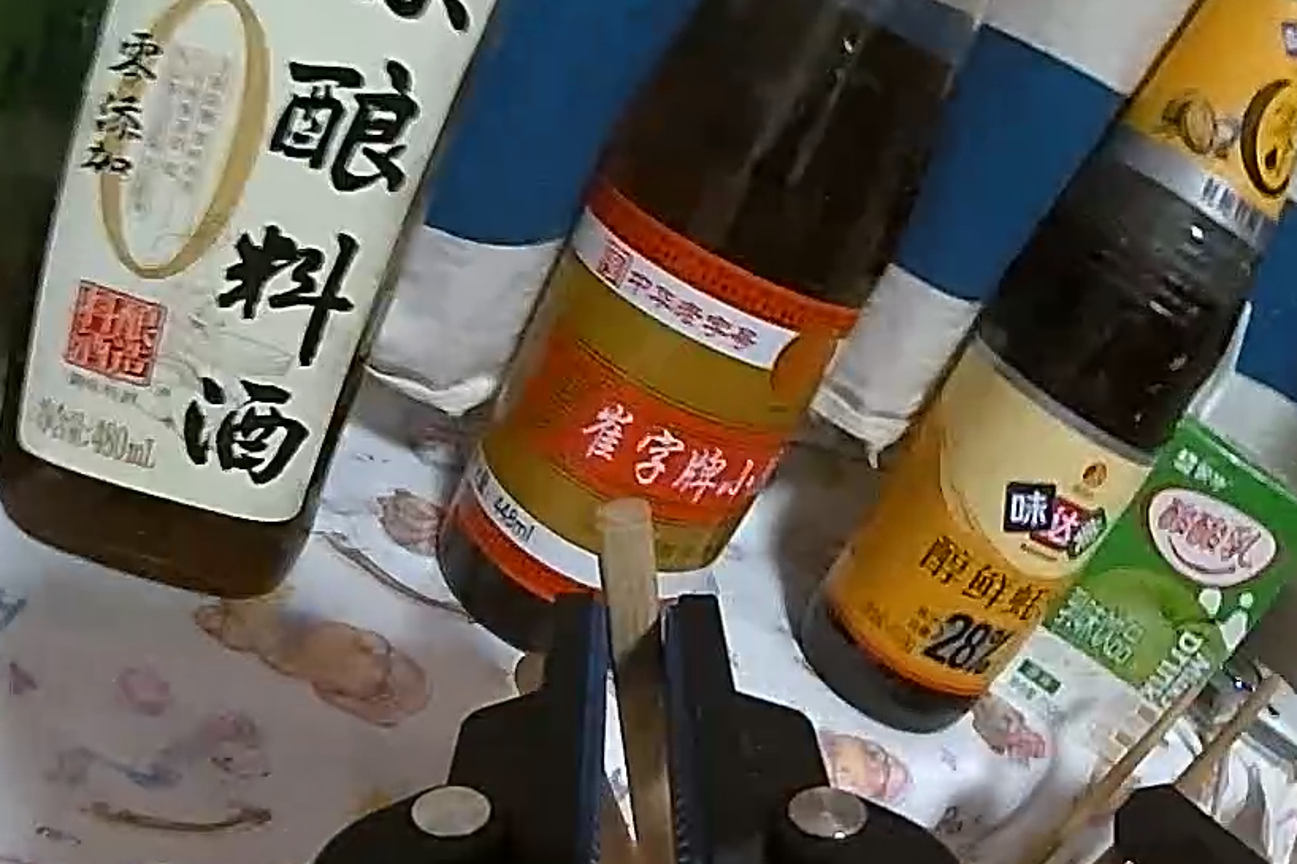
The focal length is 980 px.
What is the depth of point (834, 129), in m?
0.175
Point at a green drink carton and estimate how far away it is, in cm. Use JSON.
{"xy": [1212, 539], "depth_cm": 25.7}
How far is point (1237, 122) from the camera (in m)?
0.189
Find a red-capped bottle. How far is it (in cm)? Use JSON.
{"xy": [753, 187], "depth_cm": 17.7}
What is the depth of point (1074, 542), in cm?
22.4
